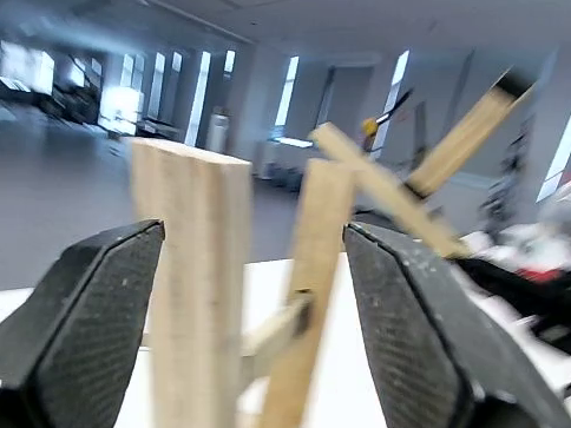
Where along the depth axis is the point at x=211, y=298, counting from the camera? ~11.6 cm
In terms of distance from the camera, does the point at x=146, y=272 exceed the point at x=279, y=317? No
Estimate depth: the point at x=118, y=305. ~7.2 cm
